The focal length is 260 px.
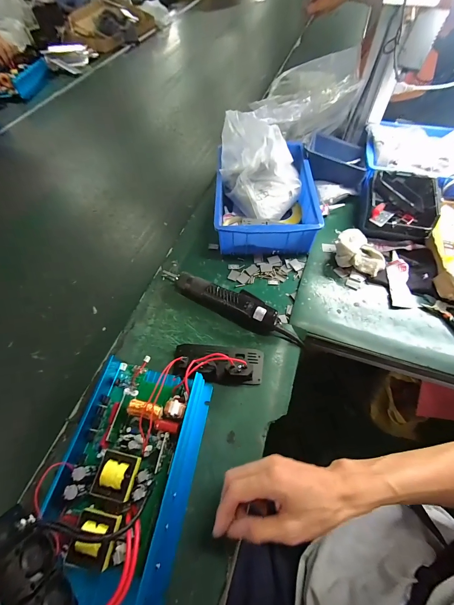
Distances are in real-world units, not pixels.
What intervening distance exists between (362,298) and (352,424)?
0.74m

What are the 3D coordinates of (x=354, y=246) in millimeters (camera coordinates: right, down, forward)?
(239, -106, 497)

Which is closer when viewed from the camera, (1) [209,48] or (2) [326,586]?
(2) [326,586]

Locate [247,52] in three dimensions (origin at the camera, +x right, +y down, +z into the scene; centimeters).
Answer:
(15.2, -184.7, 194.7)

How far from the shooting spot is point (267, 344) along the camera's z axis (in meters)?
0.45

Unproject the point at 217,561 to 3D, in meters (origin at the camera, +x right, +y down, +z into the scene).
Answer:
(-0.011, 0.308, 0.313)

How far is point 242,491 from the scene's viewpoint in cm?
26.8

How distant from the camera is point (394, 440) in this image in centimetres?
94.6

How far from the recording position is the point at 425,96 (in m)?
0.86

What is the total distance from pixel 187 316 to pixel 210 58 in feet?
7.33

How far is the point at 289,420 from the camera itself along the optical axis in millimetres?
1034

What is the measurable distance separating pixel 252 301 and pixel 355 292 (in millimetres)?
204

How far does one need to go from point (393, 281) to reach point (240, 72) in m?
2.27

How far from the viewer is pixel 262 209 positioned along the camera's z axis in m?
0.55

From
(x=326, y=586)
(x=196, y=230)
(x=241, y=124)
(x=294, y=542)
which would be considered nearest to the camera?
(x=294, y=542)

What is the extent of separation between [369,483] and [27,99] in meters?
1.48

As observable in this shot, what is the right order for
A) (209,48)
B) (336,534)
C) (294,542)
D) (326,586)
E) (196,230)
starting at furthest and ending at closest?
(209,48)
(196,230)
(336,534)
(326,586)
(294,542)

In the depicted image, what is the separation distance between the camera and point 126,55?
116.5 centimetres

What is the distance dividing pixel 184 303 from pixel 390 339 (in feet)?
1.19

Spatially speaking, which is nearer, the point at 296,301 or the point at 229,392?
the point at 229,392

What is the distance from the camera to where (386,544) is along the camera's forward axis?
1.092ft

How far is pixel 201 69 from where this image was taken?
6.248 ft

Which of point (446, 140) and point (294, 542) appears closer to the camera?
point (294, 542)
